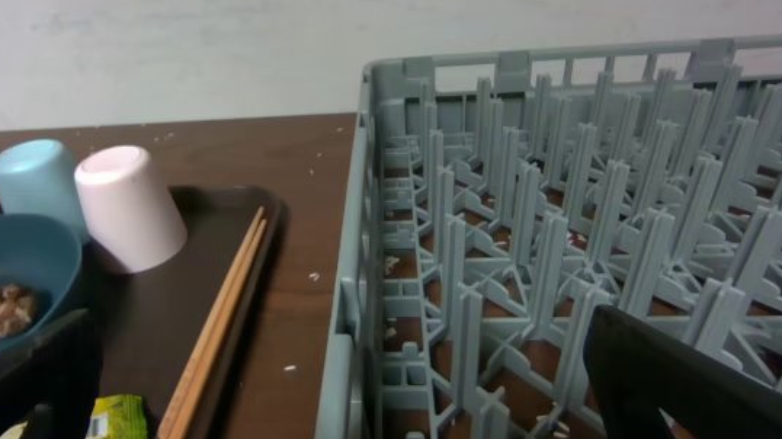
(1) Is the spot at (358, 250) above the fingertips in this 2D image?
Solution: Yes
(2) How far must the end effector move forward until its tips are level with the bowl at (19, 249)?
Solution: About 24 cm
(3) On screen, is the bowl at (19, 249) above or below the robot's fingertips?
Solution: Above
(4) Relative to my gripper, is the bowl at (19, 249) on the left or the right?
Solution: Left
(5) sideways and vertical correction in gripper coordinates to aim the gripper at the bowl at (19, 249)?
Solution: Left 26 cm / down 13 cm
